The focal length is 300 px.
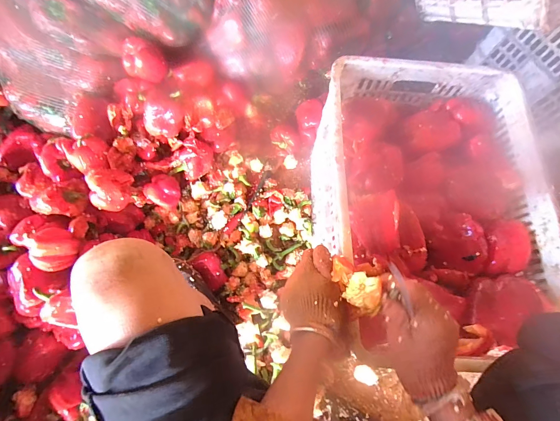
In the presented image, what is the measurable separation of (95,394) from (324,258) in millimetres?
278

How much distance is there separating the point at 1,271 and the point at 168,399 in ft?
2.383

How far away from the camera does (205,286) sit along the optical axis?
635 mm

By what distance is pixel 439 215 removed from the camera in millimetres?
511

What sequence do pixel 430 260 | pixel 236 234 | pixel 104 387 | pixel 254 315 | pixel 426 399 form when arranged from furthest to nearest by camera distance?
pixel 236 234 > pixel 254 315 > pixel 430 260 > pixel 426 399 > pixel 104 387

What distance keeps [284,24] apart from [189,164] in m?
0.376

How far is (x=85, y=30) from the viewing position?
26.98 inches

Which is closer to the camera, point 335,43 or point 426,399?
point 426,399

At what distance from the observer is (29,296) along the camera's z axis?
590 mm

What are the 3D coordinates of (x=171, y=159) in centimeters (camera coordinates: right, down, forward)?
(-25.8, -12.1, 71.2)

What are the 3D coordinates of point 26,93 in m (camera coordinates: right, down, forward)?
(-0.628, -0.290, 0.741)

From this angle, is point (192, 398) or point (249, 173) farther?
point (249, 173)

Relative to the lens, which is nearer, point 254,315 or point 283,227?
point 254,315

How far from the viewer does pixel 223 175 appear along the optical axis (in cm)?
73.1

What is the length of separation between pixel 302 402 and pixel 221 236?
1.469ft

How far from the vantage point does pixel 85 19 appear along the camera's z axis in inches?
26.53

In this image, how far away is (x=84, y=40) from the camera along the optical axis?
69.5cm

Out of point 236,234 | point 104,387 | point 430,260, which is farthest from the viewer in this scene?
point 236,234

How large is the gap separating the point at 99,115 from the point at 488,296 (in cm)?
89.8

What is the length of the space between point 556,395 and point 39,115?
3.583 feet

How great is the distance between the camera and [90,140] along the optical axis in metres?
0.678

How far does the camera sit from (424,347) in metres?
0.312

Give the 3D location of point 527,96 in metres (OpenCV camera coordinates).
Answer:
(0.591, -0.273, 0.713)
